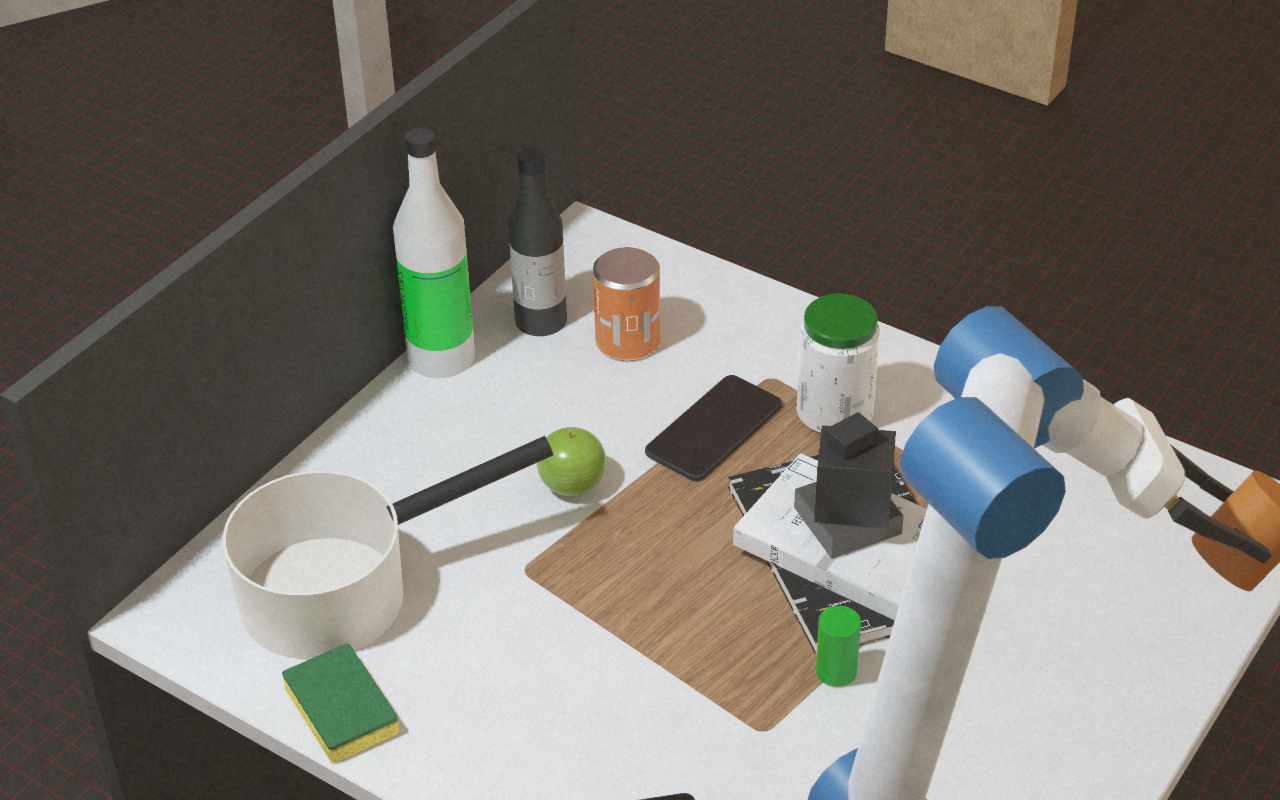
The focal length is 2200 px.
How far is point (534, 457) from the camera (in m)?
2.186
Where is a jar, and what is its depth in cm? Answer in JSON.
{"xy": [837, 360], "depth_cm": 229.1}
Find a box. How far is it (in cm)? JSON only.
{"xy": [855, 484], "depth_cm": 213.3}
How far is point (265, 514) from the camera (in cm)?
220.9
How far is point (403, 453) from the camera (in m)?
2.360
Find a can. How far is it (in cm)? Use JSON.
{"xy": [627, 303], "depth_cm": 240.7}
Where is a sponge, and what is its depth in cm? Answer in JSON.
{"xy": [340, 702], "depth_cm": 207.0}
